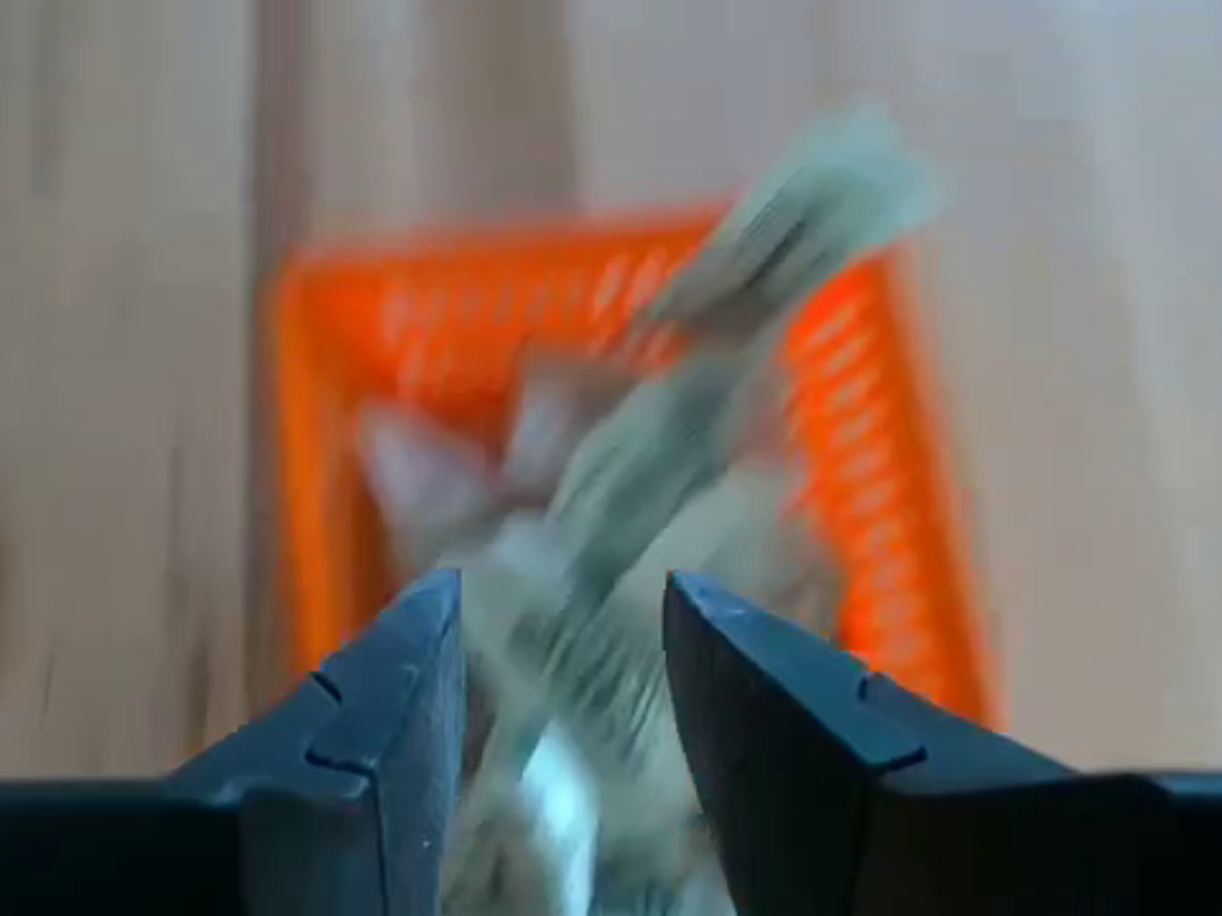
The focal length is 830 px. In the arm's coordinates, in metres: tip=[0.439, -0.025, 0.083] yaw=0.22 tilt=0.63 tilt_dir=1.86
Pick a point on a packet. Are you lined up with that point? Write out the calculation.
Packet: pixel (725, 330)
Going straight down, the gripper lands at: (567, 622)
Gap right in the image ≈ 0.031 m
Gap up in the image ≈ 0.053 m
Image right, in the arm's axes = (cos(yaw), sin(yaw)) = (cos(0.22), sin(0.22)) = (0.976, 0.218)
Image up, in the arm's axes = (-sin(yaw), cos(yaw)) = (-0.218, 0.976)
Move = gap right · image right + gap up · image up = 0.031 · (0.976, 0.218) + 0.053 · (-0.218, 0.976) = (0.019, 0.058) m
New position = tip + move = (0.439, -0.025) + (0.019, 0.058) = (0.458, 0.033) m
Distance to move = √(0.019² + 0.058²) = 0.061 m
Lined up (within 0.02 m)? 0.061 ≥ 0.02, so no
